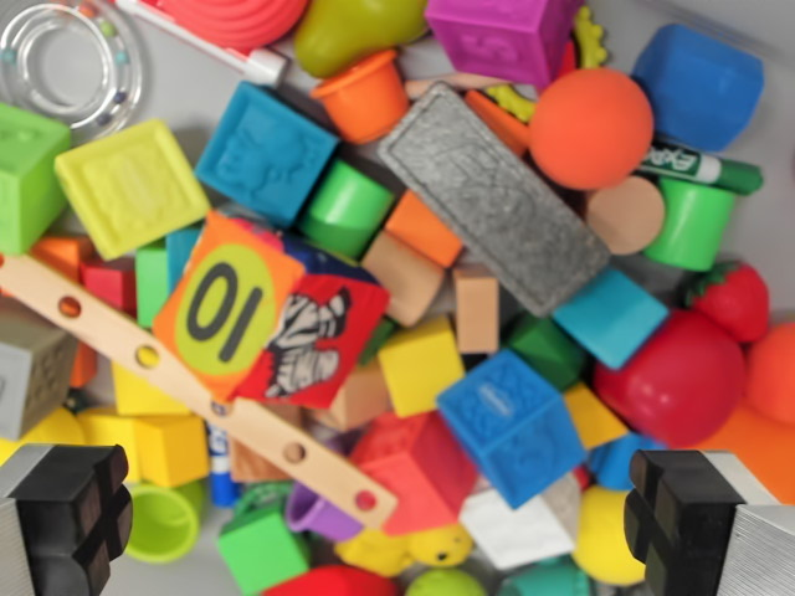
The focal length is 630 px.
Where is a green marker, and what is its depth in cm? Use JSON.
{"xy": [668, 160], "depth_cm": 36.4}
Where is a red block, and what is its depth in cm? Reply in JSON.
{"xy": [413, 453], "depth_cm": 35.4}
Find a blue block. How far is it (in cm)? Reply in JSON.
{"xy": [702, 83], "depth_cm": 32.0}
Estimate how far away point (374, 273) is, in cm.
35.6
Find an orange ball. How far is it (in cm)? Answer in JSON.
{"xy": [591, 124], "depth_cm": 30.3}
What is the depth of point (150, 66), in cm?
36.2
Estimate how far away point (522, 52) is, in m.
0.302
